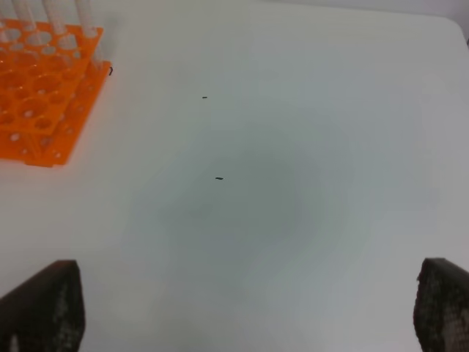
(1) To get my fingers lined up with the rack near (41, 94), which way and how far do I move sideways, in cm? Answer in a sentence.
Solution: Relative to the jaws, the side-to-side position of the rack near (41, 94) is 19.9cm to the left.
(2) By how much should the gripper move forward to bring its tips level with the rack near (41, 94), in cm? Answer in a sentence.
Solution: Along the tool axis, the rack near (41, 94) sits beyond the tool tip by 35.7cm.
